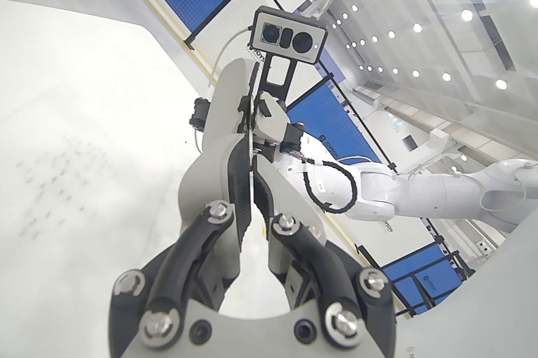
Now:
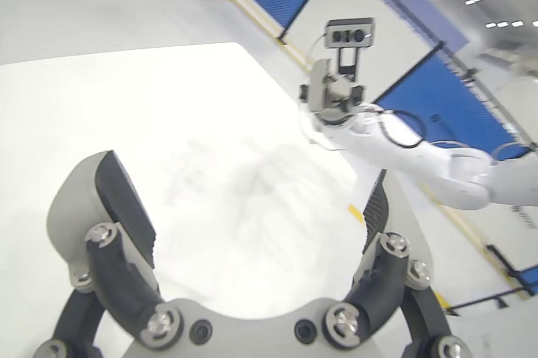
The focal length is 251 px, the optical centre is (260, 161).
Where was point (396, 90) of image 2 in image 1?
[292, 110]
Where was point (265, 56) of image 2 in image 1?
[170, 57]
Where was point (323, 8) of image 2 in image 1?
[231, 22]
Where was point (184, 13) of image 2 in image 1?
out of view
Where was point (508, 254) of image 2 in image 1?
[372, 253]
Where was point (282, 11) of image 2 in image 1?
[190, 15]
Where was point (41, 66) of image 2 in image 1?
out of view
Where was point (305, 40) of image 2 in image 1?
[211, 49]
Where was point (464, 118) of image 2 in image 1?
[342, 140]
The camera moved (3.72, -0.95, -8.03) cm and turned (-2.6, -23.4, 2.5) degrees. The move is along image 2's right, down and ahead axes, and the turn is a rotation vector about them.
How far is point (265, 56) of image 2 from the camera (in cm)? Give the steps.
In image 1: (170, 57)
Lens distortion: small
Without the rotation = (170, 57) rotated by (2.6, 23.4, -2.5) degrees = (271, 52)
Parallax in x = 271 - 265 = 6 px, too small to triangulate
Depth ≈ 270.5 cm
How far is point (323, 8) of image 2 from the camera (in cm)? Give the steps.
In image 1: (231, 22)
Lens distortion: small
Without the rotation = (231, 22) rotated by (2.6, 23.4, -2.5) degrees = (330, 1)
Parallax in x = 330 - 323 = 7 px, too small to triangulate
Depth ≈ 290.6 cm
